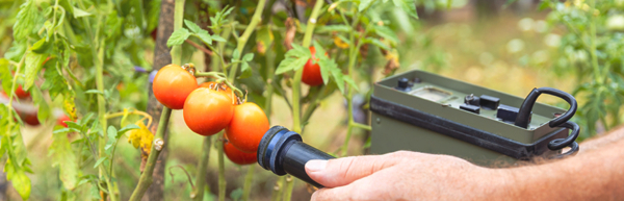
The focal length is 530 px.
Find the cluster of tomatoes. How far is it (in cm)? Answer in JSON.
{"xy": [213, 111], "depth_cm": 53.6}
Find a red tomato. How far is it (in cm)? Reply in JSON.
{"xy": [207, 110], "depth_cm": 53.1}
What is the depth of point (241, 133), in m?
0.570
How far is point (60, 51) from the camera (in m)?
0.667
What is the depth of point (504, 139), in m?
0.563
